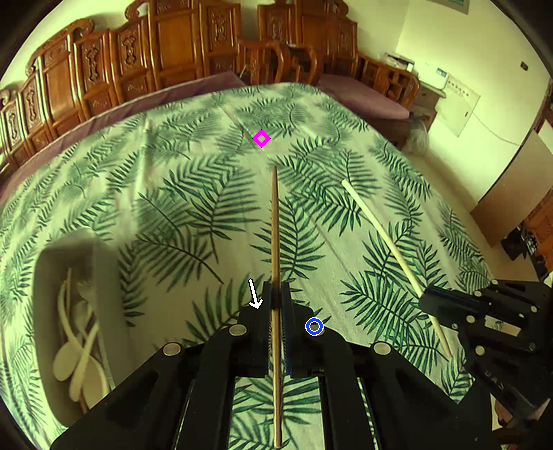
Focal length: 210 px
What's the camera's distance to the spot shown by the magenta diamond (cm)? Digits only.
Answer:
34.6
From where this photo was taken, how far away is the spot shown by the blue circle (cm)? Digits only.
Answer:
8.1
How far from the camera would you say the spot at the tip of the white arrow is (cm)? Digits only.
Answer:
9.7
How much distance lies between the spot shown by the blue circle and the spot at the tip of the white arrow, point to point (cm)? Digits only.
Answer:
2.9
